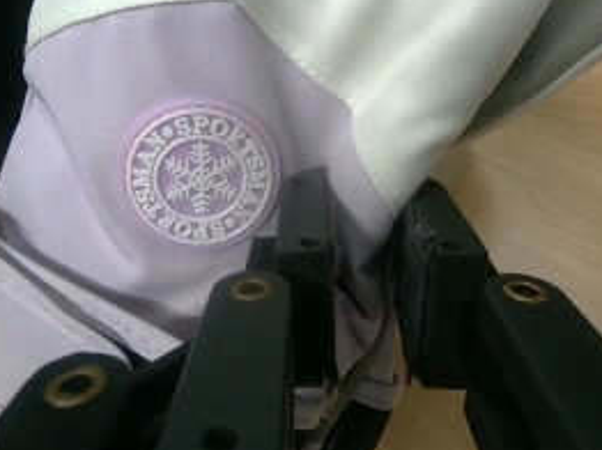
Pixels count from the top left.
I'm curious how wide the snowflake badge located at (201, 180) is. I need it in cm.
Answer: 2.7 cm
If I'm looking through this camera, how far away is the snowflake badge located at (201, 180) in cm?
Answer: 9.2 cm
